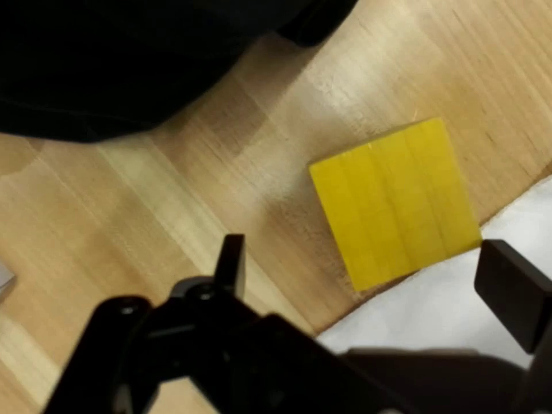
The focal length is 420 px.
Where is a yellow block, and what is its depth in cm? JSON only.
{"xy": [391, 191], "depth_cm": 15.3}
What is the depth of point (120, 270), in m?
0.23
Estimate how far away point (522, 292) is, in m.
0.13
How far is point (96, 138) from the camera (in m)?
0.21
